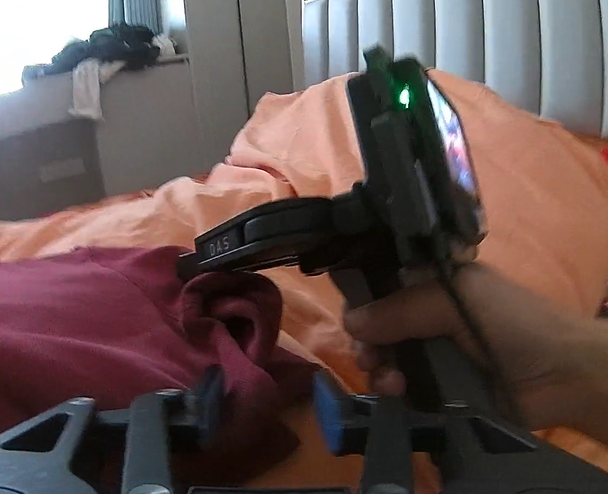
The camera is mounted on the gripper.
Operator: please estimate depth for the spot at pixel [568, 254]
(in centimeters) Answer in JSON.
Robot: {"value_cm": 32.0}
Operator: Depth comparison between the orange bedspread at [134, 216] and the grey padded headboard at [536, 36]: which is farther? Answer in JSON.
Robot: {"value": "grey padded headboard"}
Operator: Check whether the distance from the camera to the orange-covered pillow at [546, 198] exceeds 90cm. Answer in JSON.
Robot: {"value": false}
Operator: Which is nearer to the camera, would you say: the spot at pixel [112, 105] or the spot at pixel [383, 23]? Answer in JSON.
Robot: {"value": "spot at pixel [383, 23]"}
